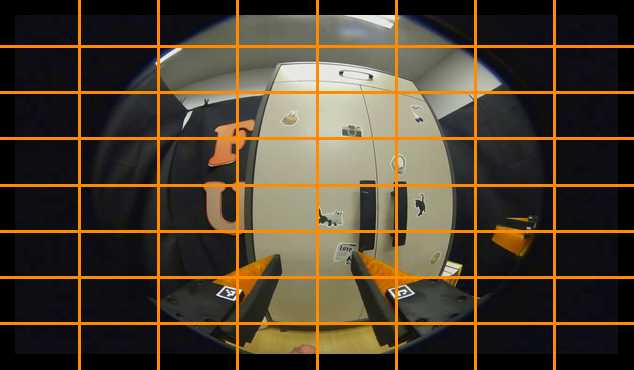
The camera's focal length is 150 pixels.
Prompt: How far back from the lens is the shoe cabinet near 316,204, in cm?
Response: 29.3

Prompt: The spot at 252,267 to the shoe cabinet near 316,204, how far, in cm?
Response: 19.9

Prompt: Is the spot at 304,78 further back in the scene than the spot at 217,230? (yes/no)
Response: no

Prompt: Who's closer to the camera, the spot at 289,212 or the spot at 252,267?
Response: spot at 252,267

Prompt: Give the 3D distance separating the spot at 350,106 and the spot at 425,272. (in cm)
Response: 55.2

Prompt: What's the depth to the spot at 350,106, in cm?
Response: 32.9

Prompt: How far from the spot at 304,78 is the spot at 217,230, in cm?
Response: 90.6

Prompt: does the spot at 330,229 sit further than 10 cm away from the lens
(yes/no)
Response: yes

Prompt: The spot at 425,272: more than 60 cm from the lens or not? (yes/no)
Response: no

